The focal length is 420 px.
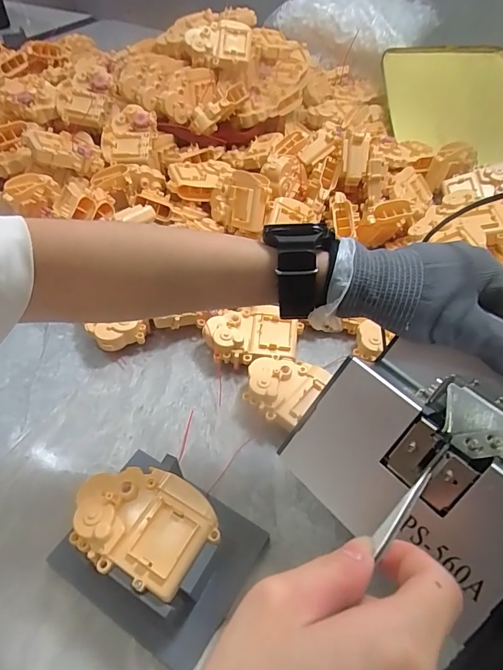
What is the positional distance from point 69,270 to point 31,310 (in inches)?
1.61

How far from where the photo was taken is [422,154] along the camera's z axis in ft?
2.081

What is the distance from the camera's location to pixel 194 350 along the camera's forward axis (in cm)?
47.0

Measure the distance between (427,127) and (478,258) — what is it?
32.71 inches

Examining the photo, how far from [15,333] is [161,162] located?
0.344m

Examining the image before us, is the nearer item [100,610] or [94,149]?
[100,610]

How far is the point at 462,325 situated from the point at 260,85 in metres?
0.616

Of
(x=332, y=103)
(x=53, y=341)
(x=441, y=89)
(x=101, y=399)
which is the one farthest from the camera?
(x=441, y=89)

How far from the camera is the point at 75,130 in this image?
2.070ft

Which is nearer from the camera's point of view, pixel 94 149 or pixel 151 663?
pixel 151 663

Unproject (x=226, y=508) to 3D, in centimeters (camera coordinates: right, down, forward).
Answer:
(-2.1, 14.5, 35.2)

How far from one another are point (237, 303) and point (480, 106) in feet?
2.970

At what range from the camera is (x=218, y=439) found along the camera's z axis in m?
0.400

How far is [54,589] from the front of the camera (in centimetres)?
31.7

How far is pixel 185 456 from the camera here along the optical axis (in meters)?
0.387

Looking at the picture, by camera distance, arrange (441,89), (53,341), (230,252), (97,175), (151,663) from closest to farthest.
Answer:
(230,252)
(151,663)
(53,341)
(97,175)
(441,89)

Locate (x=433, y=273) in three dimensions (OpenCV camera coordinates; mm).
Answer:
(108, -37, 249)

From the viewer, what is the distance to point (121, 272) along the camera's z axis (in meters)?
0.245

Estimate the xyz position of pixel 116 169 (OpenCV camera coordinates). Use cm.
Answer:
(-18.7, -23.0, 58.4)

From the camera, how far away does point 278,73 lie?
28.85 inches

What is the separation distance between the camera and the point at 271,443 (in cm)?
39.8

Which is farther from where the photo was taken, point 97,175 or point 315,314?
point 97,175

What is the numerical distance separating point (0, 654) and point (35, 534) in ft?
0.254
